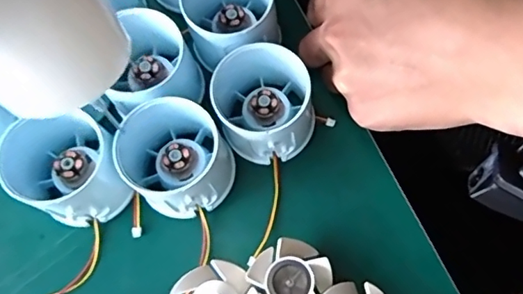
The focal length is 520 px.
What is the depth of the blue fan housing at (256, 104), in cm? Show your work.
Opposite edges: (264, 42), (264, 166)
True size: about 6.9 cm
Size in the image = 166 - 42 = 124 px
Distance from the camera = focal length * true size / size in the image = 520 * 6.9 / 124 = 28.9 cm
